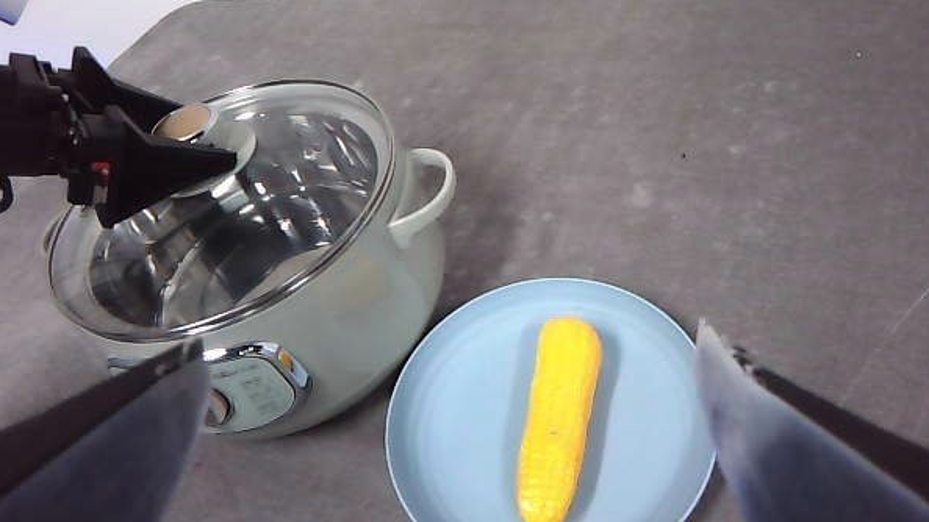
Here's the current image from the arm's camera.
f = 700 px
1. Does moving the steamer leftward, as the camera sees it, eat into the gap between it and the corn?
No
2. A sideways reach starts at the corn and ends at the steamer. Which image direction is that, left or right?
Left
